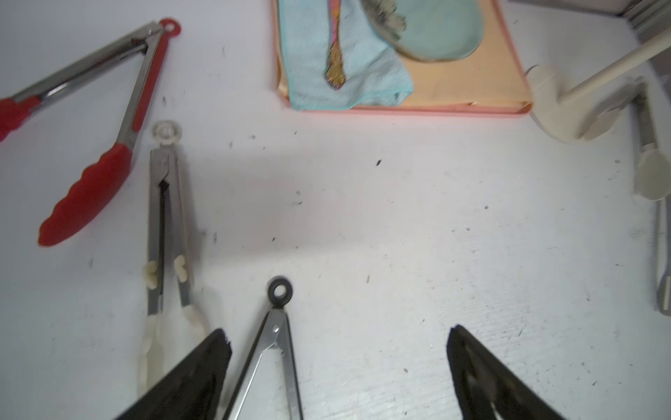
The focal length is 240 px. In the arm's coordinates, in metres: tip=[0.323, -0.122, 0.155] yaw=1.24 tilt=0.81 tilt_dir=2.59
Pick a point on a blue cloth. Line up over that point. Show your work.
Blue cloth: pixel (378, 83)
Going straight down, the gripper lands at: (300, 309)
Error right in the image ≈ 0.076 m
Error up in the image ≈ 0.228 m
Image right, in the arm's axes = (cos(yaw), sin(yaw)) = (cos(1.24), sin(1.24)) = (0.325, 0.946)
Image up, in the arm's axes = (-sin(yaw), cos(yaw)) = (-0.946, 0.325)
Move = error right * image right + error up * image up = 0.076 * (0.325, 0.946) + 0.228 * (-0.946, 0.325) = (-0.191, 0.146) m
New position = tip + move = (0.323, -0.122) + (-0.191, 0.146) = (0.132, 0.024) m
Distance to move = sqrt((-0.191)^2 + 0.146^2) = 0.240 m
Lined up already (within 0.02 m)? 0.240 >= 0.02, so no
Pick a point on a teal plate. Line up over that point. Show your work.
Teal plate: pixel (432, 29)
Going straight down, the gripper lands at: (300, 309)
Error right in the image ≈ 0.177 m
Error up in the image ≈ 0.358 m
Image right, in the arm's axes = (cos(yaw), sin(yaw)) = (cos(1.24), sin(1.24)) = (0.325, 0.946)
Image up, in the arm's axes = (-sin(yaw), cos(yaw)) = (-0.946, 0.325)
Move = error right * image right + error up * image up = 0.177 * (0.325, 0.946) + 0.358 * (-0.946, 0.325) = (-0.281, 0.284) m
New position = tip + move = (0.323, -0.122) + (-0.281, 0.284) = (0.042, 0.162) m
Distance to move = sqrt((-0.281)^2 + 0.284^2) = 0.400 m
Lined up already (within 0.02 m)? 0.400 >= 0.02, so no
